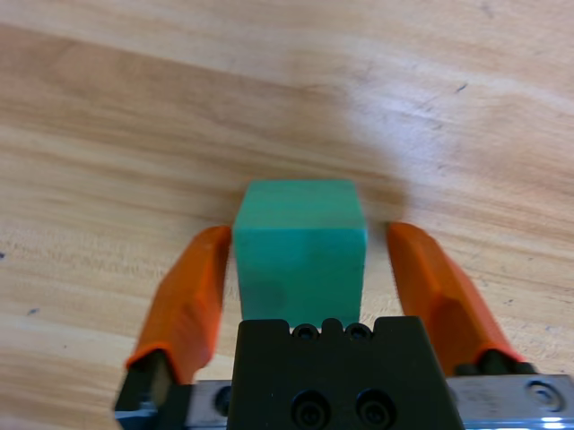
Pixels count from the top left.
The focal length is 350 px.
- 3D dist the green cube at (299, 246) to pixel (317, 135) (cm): 4.9
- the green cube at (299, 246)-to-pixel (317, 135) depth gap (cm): 2.8
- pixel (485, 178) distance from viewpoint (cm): 13.6
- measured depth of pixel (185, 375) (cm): 9.0
